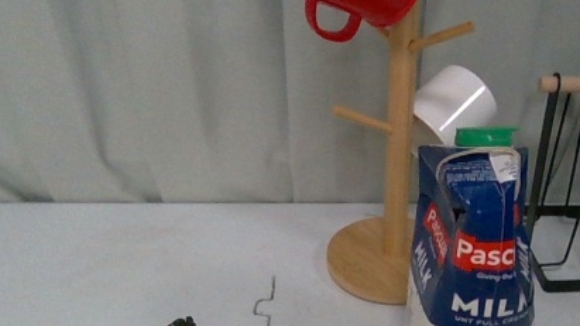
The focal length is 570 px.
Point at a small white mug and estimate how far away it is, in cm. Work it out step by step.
Pixel: (456, 99)
Opposite edges: (413, 128), (485, 84)
Span in pixels = sqrt((485 - 413)^2 + (128 - 84)^2) = 84 px
Actual span ≈ 7.3 cm
Distance = focal length * actual span / span in pixels = 570 * 7.3 / 84 = 49.5 cm
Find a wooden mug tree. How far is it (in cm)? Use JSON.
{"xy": [369, 253], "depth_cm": 52.9}
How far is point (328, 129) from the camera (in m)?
0.554
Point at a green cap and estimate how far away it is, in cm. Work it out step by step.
Pixel: (469, 137)
Opposite edges: (456, 136), (512, 136)
Span in pixels = 512 - 456 = 56 px
Actual span ≈ 2.9 cm
Distance = focal length * actual span / span in pixels = 570 * 2.9 / 56 = 29.5 cm
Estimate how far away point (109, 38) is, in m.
0.502
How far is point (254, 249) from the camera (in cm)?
55.9
